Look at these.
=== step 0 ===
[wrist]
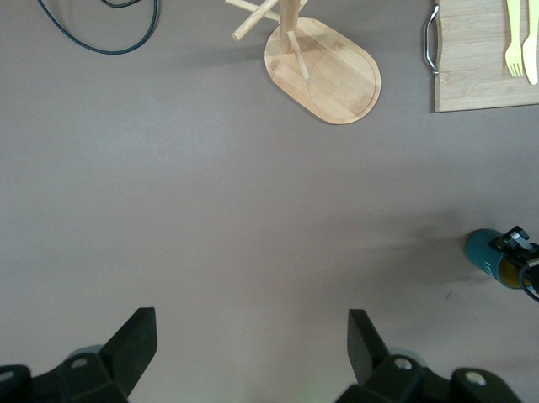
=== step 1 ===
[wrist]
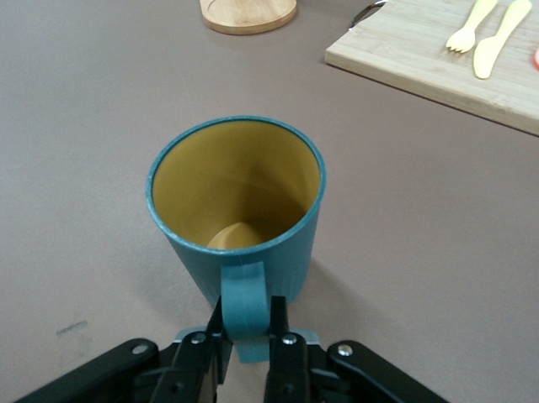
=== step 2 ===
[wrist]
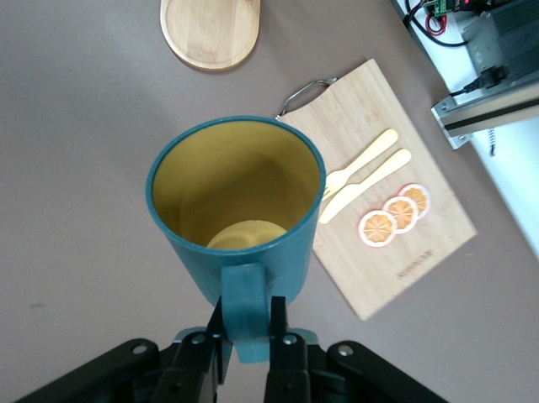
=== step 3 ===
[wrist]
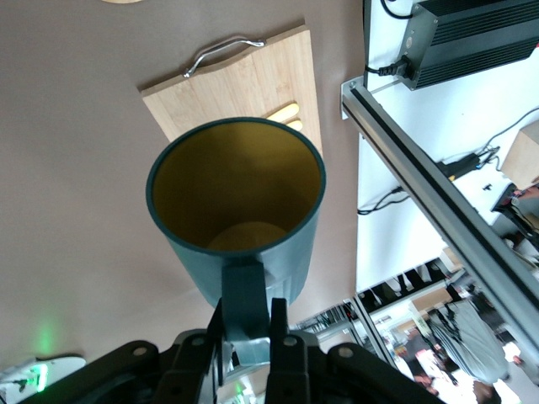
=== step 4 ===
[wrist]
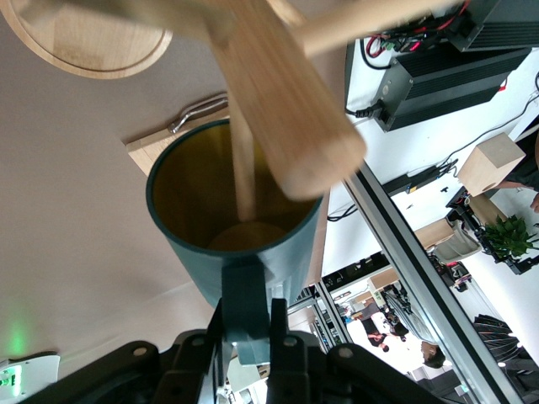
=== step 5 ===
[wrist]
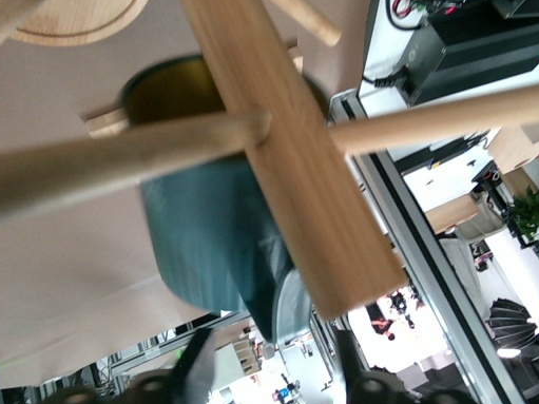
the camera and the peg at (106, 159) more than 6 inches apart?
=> no
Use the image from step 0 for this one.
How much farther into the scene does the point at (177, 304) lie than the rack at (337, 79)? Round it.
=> 4 inches
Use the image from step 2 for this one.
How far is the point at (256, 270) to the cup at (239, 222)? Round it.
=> 4 inches
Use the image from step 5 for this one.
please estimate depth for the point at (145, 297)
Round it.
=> 44 inches
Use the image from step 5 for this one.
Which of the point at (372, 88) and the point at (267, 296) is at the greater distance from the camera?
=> the point at (372, 88)
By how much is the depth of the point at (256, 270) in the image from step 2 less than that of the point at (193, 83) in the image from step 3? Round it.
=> 12 inches
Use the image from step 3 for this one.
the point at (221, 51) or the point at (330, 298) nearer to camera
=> the point at (221, 51)
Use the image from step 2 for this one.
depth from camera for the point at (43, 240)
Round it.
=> 17 inches
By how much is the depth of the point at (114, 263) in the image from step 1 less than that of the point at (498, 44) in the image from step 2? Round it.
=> 10 inches
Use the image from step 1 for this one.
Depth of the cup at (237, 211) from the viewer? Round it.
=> 9 inches
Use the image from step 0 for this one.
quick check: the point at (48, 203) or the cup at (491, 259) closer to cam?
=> the cup at (491, 259)
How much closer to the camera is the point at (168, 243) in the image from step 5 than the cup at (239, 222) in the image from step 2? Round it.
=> 3 inches
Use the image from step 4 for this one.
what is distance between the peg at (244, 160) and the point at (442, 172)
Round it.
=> 42 inches
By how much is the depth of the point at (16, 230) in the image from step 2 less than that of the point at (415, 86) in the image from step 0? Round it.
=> 6 inches
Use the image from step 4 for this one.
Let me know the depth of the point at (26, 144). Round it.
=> 15 inches
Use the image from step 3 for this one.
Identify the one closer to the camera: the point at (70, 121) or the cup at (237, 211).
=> the cup at (237, 211)
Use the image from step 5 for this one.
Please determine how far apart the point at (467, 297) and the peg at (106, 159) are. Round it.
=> 20 inches
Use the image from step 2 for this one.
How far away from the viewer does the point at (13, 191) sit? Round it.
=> 17 inches
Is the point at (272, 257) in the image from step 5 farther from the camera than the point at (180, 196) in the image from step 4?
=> no
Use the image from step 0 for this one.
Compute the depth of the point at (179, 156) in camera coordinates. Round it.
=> 24 inches
